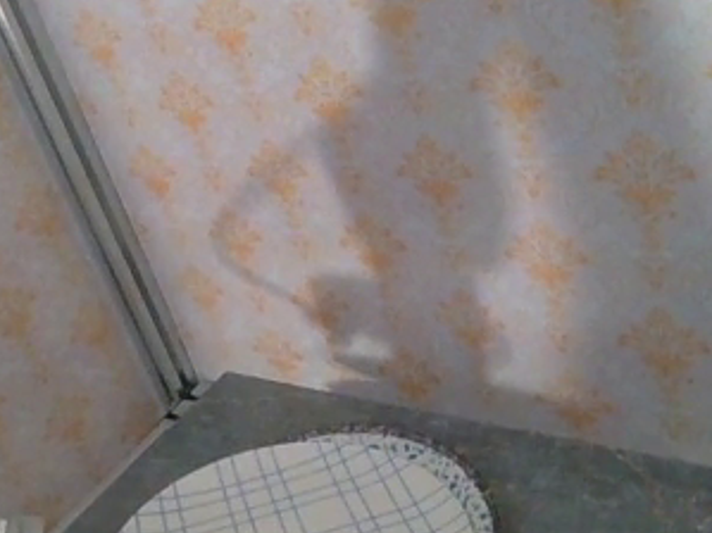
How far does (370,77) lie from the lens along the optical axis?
2.062ft

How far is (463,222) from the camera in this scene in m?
0.653

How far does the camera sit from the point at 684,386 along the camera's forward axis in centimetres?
62.7

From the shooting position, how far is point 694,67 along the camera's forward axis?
511mm

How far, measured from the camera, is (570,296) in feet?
2.092

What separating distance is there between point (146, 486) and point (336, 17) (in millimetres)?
429

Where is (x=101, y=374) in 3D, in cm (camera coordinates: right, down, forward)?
(-24.7, 10.5, 88.5)

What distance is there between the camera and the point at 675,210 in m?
0.562

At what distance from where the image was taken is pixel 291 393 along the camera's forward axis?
85.2cm

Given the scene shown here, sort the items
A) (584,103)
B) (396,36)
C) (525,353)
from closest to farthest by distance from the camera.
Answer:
(584,103), (396,36), (525,353)

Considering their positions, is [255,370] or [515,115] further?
[255,370]

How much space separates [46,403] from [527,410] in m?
0.431

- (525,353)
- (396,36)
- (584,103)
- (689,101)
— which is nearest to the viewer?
(689,101)

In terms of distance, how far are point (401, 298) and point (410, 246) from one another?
54 millimetres

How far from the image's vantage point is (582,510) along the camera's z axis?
0.642m

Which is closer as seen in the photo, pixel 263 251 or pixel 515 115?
pixel 515 115

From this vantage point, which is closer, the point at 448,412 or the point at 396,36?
the point at 396,36

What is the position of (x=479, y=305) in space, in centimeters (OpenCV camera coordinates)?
(8.9, 2.9, 68.7)

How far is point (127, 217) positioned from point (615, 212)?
1.524 feet

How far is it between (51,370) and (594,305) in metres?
0.487

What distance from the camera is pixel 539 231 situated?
62.3cm

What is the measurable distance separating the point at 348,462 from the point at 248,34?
32.6 centimetres

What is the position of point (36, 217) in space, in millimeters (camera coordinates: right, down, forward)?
(-285, -44, 813)
